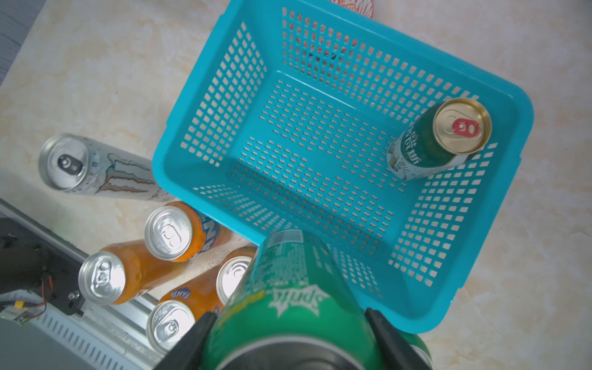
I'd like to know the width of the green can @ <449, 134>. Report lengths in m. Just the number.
0.059
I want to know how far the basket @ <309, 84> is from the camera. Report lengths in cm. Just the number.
33.2
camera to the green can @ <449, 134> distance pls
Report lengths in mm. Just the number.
204
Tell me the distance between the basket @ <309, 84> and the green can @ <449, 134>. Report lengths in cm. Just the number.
21.1
